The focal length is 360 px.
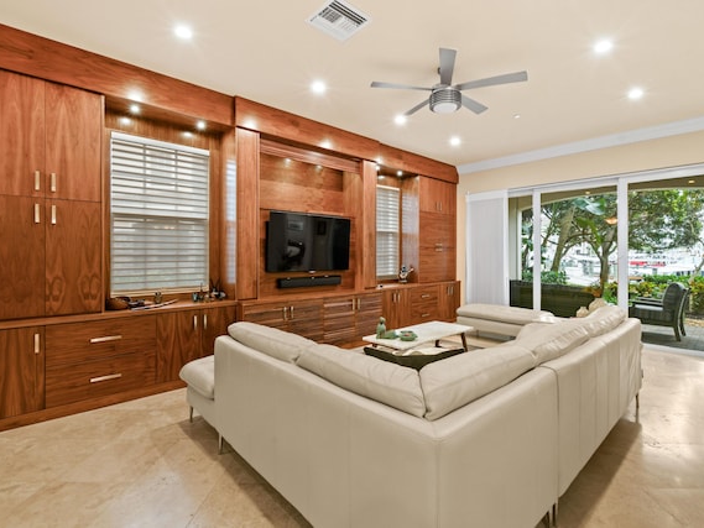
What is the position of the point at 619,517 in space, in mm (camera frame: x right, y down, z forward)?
(1250, 1185, 1648)

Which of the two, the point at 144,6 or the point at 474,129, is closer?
the point at 144,6

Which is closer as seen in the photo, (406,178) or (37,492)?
(37,492)

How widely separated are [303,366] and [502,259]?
5241 mm

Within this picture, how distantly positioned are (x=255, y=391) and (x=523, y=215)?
18.0ft

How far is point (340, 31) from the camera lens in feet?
8.52

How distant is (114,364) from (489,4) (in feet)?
12.6

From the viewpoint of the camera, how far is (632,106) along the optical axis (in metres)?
3.83

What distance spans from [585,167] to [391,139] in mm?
2803

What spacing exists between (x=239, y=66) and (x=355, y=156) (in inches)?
79.7

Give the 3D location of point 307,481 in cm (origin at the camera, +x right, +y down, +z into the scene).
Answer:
(-18, 88, 146)

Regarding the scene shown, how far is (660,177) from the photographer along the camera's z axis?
14.7 ft

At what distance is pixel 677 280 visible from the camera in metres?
4.39

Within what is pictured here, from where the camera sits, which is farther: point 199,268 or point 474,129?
point 474,129

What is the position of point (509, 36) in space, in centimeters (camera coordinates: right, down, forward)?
(116, -167, 261)

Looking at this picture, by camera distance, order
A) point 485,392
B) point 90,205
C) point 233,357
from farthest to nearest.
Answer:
point 90,205 → point 233,357 → point 485,392

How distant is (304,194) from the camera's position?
4.74m

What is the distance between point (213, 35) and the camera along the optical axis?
2.69 metres

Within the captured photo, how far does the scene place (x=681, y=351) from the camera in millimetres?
4333

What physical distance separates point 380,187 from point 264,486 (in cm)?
456

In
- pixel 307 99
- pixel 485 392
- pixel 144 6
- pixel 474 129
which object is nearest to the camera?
pixel 485 392

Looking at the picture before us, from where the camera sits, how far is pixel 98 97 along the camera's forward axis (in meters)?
3.00

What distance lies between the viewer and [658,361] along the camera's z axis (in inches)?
158
